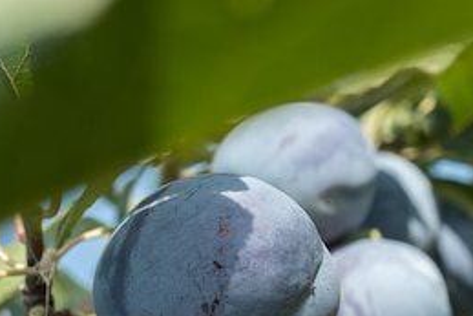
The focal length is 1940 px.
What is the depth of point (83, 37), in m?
0.223
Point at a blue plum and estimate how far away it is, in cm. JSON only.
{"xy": [216, 282], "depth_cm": 33.4}
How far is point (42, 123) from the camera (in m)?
0.227
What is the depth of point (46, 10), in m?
0.220
